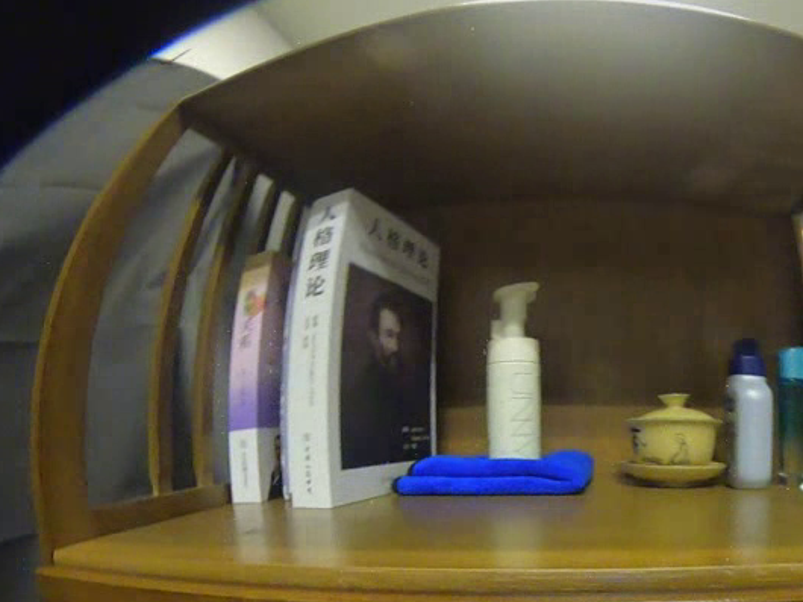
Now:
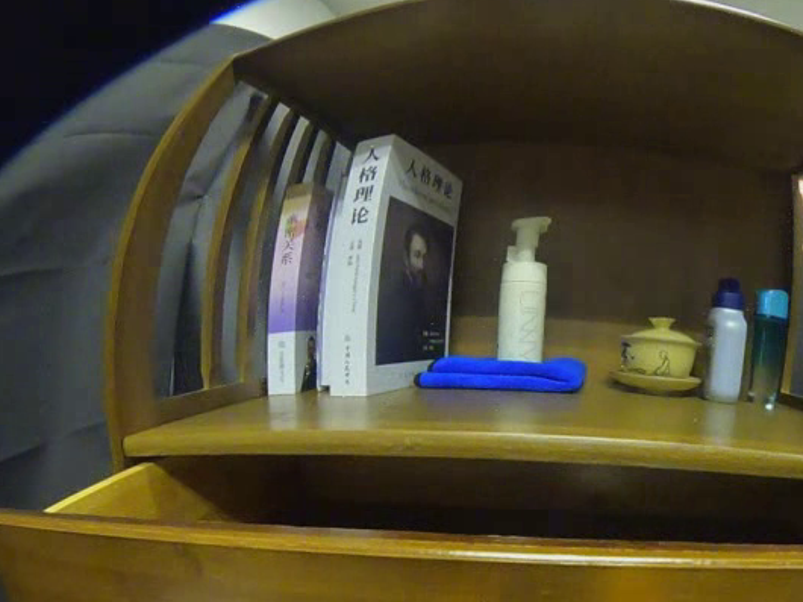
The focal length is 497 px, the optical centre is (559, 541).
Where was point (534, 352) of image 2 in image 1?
[530, 446]
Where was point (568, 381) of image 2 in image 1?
[572, 479]
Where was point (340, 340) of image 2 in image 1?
[299, 439]
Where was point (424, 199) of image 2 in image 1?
[393, 267]
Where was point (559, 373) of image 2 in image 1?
[561, 471]
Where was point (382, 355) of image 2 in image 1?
[349, 457]
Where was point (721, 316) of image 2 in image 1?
[742, 384]
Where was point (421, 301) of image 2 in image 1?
[397, 390]
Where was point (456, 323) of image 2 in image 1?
[443, 417]
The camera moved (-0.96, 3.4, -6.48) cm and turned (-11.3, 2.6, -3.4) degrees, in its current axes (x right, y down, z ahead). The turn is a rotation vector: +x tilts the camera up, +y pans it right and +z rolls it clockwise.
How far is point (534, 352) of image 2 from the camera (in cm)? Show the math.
In image 1: (530, 446)
Lens distortion: too large to triangulate
Depth by eye ≈ 43.4 cm
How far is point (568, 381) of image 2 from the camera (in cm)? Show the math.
In image 1: (572, 479)
Lens distortion: too large to triangulate
Depth by eye ≈ 39.0 cm
